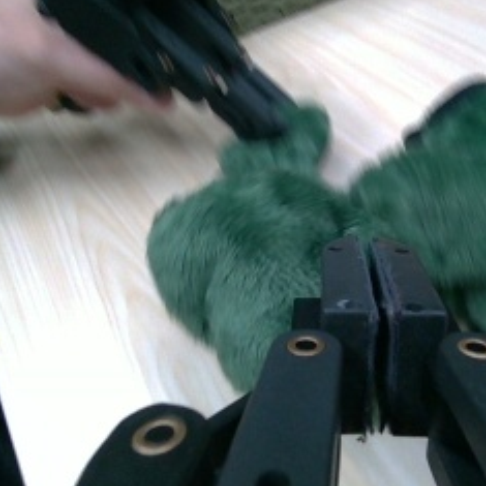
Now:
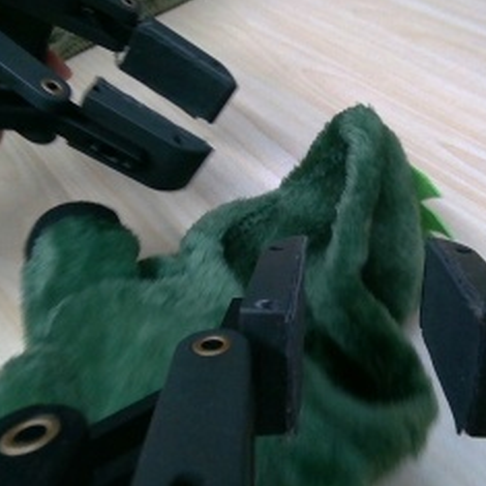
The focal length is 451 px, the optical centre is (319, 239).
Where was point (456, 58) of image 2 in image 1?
out of view
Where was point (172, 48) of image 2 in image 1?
moved
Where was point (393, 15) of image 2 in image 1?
out of view
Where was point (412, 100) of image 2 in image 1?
out of view
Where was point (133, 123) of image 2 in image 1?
moved
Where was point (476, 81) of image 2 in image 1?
out of view
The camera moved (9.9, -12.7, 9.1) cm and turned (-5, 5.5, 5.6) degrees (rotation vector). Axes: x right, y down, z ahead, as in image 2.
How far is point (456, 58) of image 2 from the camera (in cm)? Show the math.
In image 1: out of view, so can't triangulate
Depth by eye ≈ 27.2 cm
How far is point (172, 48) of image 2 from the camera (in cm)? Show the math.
In image 1: it moved, so can't triangulate
Depth by eye ≈ 16.5 cm
